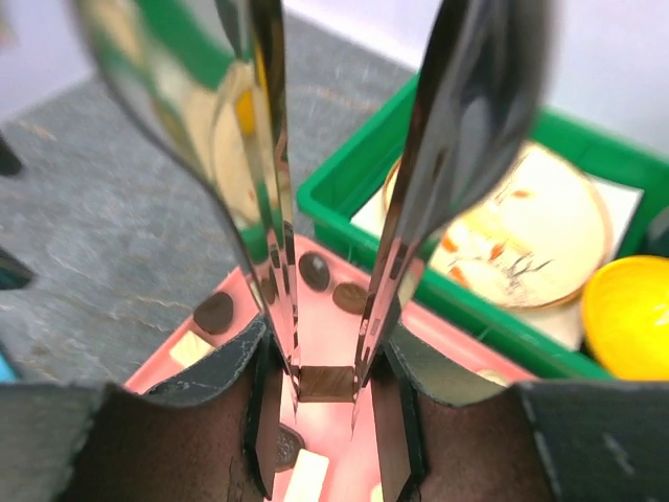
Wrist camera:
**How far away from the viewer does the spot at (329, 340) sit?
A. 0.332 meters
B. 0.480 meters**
A

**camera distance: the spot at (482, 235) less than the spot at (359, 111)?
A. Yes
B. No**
A

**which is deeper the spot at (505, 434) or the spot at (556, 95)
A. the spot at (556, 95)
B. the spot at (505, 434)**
A

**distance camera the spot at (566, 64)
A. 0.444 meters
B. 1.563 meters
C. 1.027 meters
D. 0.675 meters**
A

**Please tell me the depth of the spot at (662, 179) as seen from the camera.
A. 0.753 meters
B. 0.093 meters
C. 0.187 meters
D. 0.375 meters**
D

